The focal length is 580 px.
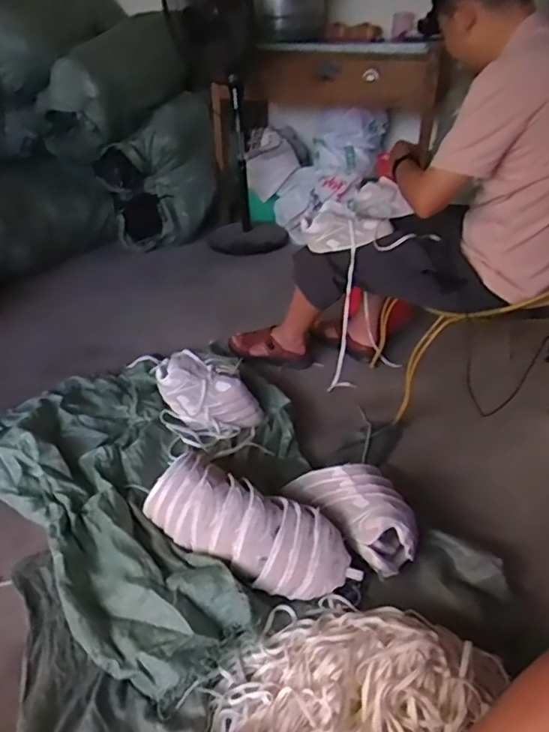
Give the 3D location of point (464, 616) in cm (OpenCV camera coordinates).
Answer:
(35.2, 46.5, 107.2)

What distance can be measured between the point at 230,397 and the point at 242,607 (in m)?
0.68

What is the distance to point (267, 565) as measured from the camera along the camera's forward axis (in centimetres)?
104.3

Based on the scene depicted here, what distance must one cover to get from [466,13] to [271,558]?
1.19 meters

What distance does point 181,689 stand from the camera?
892 mm

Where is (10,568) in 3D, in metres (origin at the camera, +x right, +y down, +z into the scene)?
(-0.517, 0.398, 1.135)

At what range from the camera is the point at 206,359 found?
1.85 meters

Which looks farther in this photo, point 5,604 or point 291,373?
point 291,373

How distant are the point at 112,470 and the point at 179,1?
2.00 meters

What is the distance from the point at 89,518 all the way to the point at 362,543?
22.22 inches

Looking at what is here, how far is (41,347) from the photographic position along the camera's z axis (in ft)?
6.86

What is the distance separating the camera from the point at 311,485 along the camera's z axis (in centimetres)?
123.5

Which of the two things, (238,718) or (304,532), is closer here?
(238,718)

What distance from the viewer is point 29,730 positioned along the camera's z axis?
86.0cm

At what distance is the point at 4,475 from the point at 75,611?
0.51 m

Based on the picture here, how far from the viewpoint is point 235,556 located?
1061mm

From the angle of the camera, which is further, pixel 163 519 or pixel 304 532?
pixel 163 519

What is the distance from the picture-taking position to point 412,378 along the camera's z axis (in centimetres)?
171.2

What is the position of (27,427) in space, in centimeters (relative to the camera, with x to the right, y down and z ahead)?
(-61.4, 15.2, 143.7)

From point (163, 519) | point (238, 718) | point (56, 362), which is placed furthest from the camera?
point (56, 362)

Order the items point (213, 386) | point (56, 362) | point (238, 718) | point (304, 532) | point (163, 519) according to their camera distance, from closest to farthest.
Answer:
1. point (238, 718)
2. point (304, 532)
3. point (163, 519)
4. point (213, 386)
5. point (56, 362)

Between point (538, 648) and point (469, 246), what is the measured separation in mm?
987

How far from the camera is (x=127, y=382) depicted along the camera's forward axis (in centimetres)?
179.8
